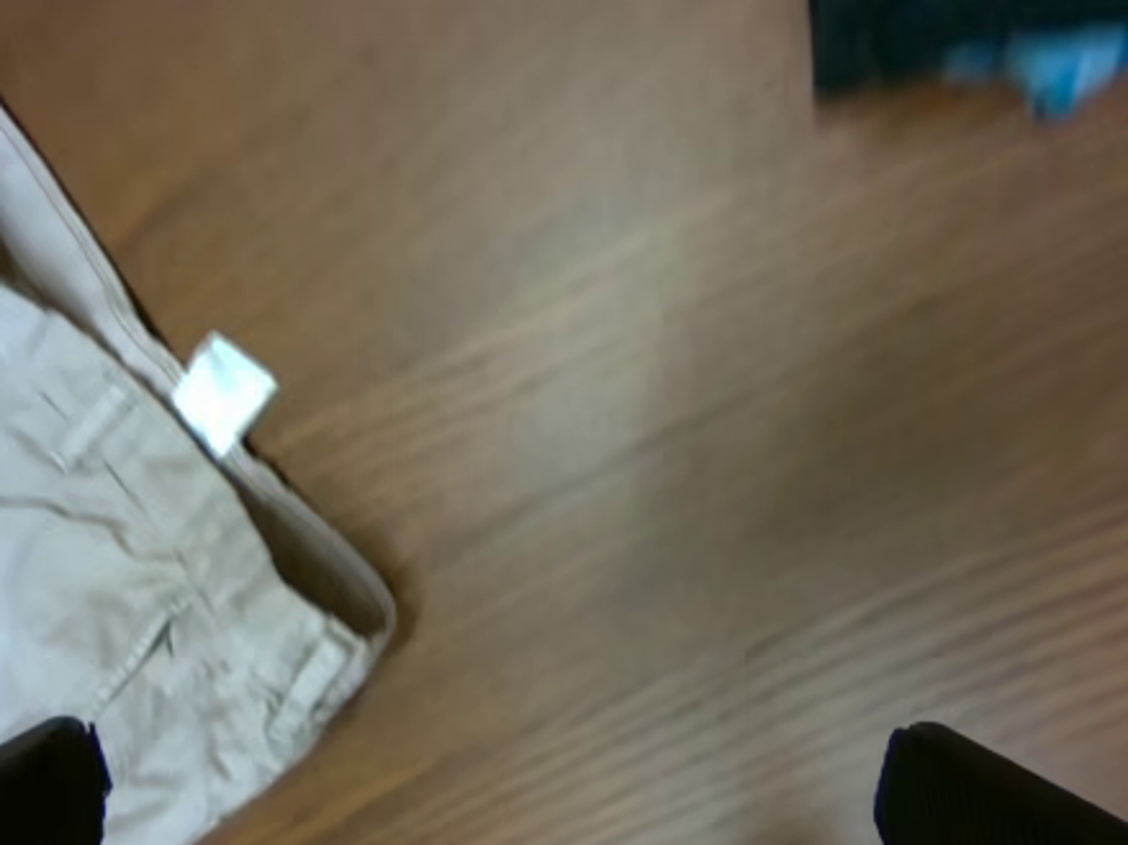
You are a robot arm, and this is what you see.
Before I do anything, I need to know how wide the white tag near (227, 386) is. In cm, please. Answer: Somewhere near 3.7 cm.
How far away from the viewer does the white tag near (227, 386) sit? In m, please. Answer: It's 0.373 m away.
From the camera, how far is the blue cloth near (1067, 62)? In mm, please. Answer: The depth is 249 mm.
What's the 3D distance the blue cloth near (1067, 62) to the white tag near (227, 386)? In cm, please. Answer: Roughly 32.9 cm.
